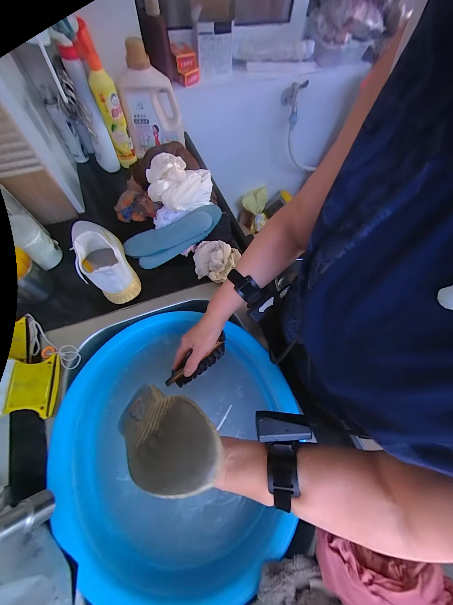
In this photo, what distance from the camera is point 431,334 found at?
153 millimetres

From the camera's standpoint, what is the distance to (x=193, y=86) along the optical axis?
2.312 feet

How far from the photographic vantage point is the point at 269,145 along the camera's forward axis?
1073mm

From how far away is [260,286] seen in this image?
0.411 meters

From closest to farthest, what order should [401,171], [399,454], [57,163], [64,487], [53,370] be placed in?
1. [401,171]
2. [399,454]
3. [64,487]
4. [53,370]
5. [57,163]

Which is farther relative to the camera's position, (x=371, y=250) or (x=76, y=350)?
(x=76, y=350)

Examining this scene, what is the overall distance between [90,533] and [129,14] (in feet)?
3.973

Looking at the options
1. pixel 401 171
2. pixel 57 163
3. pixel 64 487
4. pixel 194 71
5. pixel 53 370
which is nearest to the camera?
pixel 401 171

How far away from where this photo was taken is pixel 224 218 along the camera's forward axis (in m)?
0.574

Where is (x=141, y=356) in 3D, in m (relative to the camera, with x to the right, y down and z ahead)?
(-0.198, 0.127, 0.512)

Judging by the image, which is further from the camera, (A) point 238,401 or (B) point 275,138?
(B) point 275,138

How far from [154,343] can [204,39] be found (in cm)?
86.3

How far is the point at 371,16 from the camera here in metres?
0.708

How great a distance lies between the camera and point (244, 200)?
106.8 cm

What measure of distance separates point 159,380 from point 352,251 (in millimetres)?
487

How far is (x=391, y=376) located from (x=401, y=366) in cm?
1.2

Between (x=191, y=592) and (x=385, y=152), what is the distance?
603 mm

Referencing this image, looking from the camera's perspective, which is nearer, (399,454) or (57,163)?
(399,454)

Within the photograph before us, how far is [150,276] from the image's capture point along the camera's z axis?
536 millimetres

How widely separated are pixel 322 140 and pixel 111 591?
1.406 m

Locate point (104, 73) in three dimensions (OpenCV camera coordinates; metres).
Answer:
(-0.285, -0.536, 0.512)

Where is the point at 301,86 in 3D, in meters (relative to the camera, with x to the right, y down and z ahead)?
(0.260, -0.746, 0.757)

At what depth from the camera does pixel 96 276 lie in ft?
1.448
